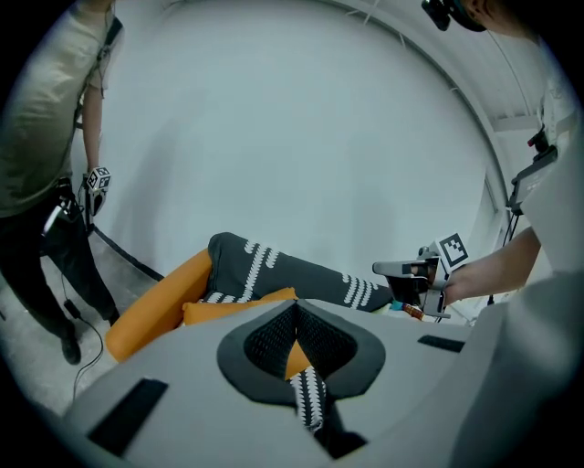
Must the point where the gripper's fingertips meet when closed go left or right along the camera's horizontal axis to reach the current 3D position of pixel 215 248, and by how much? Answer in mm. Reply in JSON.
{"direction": "left", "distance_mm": 395}

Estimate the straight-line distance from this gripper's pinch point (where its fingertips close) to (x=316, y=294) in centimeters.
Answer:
69.3

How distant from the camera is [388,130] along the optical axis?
0.619 metres

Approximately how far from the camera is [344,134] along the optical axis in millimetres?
624

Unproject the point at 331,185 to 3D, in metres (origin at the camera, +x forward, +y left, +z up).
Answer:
(0.690, -0.207, 0.257)

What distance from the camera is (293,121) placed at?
589mm

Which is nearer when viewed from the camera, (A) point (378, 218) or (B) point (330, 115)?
(B) point (330, 115)

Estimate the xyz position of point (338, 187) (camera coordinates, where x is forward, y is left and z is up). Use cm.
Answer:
(69.6, -24.3, 24.6)

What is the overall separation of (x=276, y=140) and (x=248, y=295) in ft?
2.695

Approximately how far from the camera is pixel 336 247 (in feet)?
2.546

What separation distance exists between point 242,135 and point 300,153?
310 millimetres

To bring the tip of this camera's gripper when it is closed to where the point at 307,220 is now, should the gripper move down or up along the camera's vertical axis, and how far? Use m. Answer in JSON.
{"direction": "up", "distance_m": 0.123}

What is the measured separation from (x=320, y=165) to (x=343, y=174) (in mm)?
132

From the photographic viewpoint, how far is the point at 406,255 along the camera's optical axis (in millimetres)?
841

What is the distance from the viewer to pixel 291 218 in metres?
0.718

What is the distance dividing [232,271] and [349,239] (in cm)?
66.6

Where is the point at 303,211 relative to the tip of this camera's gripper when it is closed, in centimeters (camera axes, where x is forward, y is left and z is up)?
(60.3, -4.9, 17.0)

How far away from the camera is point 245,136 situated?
0.589 meters

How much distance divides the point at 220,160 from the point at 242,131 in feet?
0.610

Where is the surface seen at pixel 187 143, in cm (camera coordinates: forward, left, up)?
(55.6, 56.5, 48.9)

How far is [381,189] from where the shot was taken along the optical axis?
71.5 cm

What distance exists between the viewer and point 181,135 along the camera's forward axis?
53.7cm

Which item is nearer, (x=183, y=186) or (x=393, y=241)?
(x=183, y=186)

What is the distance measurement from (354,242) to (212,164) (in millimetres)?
901
